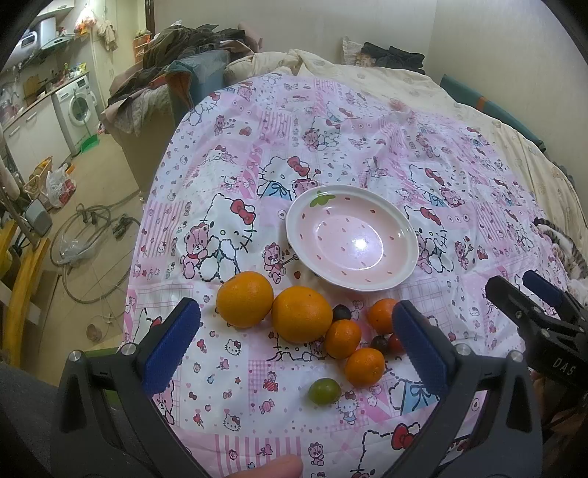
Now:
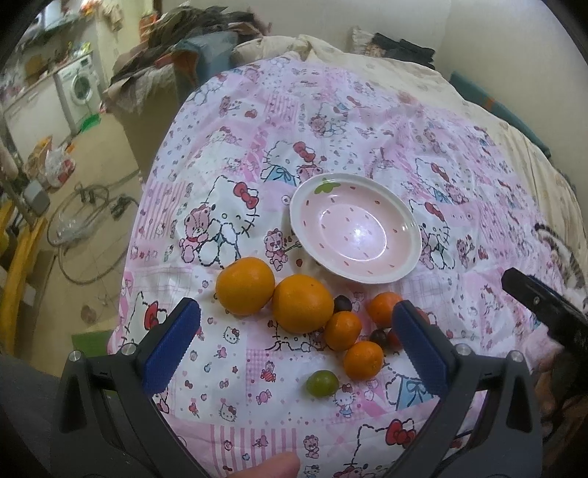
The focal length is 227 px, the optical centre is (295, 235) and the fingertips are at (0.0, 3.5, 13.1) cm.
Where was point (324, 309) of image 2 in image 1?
[323, 318]
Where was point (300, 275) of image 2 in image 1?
[298, 287]
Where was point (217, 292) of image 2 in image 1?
[218, 306]
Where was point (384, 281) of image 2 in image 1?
[383, 287]
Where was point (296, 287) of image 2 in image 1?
[294, 298]
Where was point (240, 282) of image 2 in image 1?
[239, 295]
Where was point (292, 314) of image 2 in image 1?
[291, 324]
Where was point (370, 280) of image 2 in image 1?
[368, 288]
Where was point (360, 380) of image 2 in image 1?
[363, 386]
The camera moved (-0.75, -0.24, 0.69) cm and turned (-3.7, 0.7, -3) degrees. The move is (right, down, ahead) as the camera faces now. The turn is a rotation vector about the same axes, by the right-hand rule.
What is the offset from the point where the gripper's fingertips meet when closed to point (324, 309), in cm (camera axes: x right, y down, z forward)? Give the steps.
Same point in image 1: (323, 318)
Lens distortion: small
Without the rotation = (323, 318) rotated by (3.7, -0.7, 3) degrees = (316, 303)
Shift in x = 316 - 324 = -8 px, too small to triangulate
Estimated depth ≈ 21.2 cm
Right of the camera ≈ 2.8 cm
Down from the camera ≈ 7.1 cm
Offset = (right, down, depth) - fingertips = (2.8, 7.1, 21.2) - (0.0, 3.5, 13.1) = (2.8, 3.6, 8.1) cm
Between the fingers? no
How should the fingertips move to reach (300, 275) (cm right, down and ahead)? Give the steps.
Same point in image 1: (298, 287)
Lens distortion: small
Without the rotation = (298, 287) rotated by (3.7, -0.7, 3) degrees = (293, 272)
Shift in x = 293 - 300 = -7 px, too small to triangulate
Estimated depth ≈ 23.5 cm
Right of the camera = (x - centre x) * depth / focal length = (300 - 295) * 23.5 / 227 = 0.5 cm
Down from the camera = (y - centre y) * depth / focal length = (275 - 235) * 23.5 / 227 = 4.1 cm
Offset = (right, down, depth) - fingertips = (0.5, 4.1, 23.5) - (0.0, 3.5, 13.1) = (0.5, 0.6, 10.4) cm
Between the fingers? no
